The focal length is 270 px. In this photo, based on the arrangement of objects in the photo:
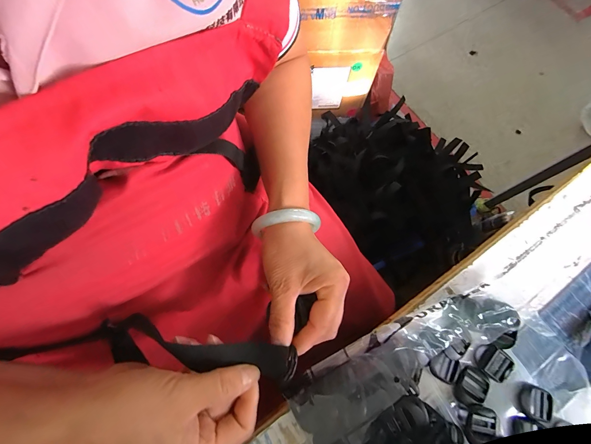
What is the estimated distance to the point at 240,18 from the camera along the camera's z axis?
0.19m

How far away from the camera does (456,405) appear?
0.29m

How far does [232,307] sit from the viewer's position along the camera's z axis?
0.34 metres

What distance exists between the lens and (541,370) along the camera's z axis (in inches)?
11.91

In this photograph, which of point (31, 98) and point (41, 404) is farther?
point (41, 404)

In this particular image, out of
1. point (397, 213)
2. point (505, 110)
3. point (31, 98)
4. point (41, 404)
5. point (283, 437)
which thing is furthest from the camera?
point (505, 110)

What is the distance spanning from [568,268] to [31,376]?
55.8 cm

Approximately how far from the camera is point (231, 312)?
341 mm

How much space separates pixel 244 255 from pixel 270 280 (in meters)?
0.10

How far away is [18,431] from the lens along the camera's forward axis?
0.540 ft

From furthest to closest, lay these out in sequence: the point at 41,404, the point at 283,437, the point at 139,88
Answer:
the point at 283,437 > the point at 41,404 > the point at 139,88

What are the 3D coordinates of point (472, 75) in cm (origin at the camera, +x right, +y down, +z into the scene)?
(91.7, -75.9, 140.4)

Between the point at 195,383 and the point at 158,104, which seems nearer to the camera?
the point at 158,104

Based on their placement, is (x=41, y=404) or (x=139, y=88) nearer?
(x=139, y=88)

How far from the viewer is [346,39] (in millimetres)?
627

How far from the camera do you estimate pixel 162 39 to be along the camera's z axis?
150 mm

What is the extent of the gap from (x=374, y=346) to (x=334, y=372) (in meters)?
0.05

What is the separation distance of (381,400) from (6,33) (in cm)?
35.2

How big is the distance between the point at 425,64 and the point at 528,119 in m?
0.61

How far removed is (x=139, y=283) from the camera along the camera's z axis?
0.761 feet

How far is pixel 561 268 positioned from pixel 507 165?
1.10 metres

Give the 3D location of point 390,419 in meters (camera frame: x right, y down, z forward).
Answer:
(0.093, 0.193, 0.266)

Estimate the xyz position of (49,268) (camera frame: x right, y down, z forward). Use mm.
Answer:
(-175, 33, 193)
